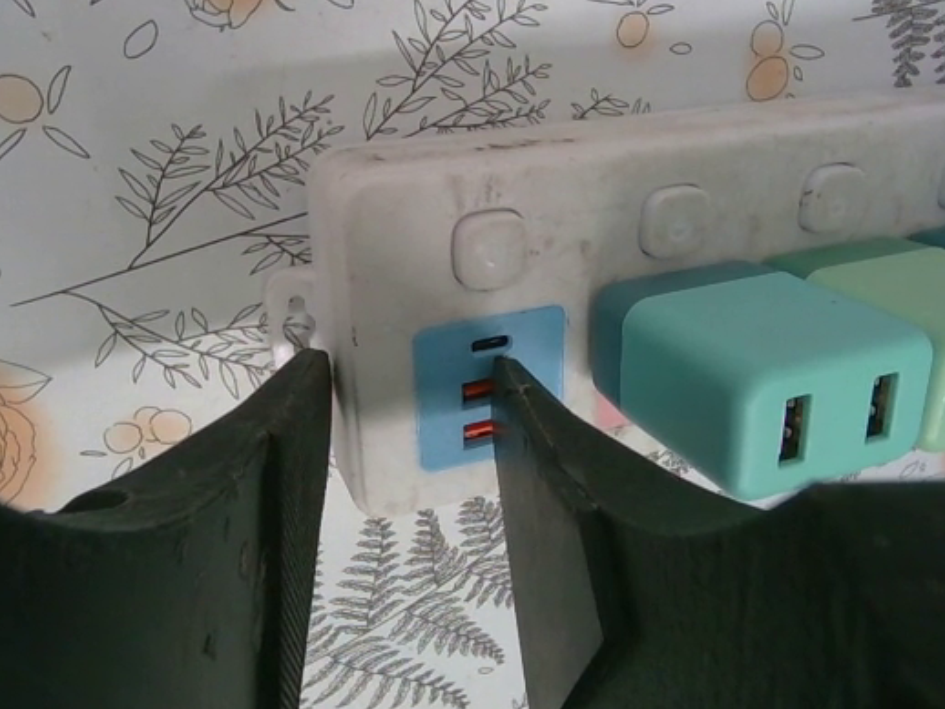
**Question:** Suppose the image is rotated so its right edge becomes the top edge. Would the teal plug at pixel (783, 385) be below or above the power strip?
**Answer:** Above

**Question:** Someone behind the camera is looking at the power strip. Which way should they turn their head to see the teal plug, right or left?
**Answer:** Right

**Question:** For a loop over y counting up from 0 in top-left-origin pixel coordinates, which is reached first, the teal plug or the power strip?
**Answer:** The power strip

